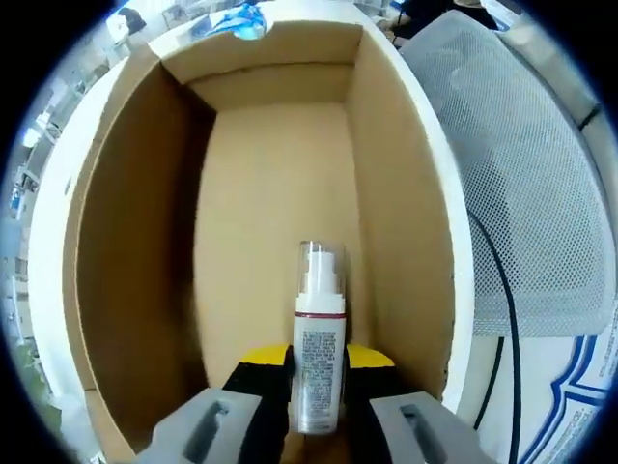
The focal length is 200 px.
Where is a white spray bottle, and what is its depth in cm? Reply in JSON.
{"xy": [320, 362], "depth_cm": 9.1}
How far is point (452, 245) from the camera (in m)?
0.052
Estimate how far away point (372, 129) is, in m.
0.104
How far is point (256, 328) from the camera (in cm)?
12.9
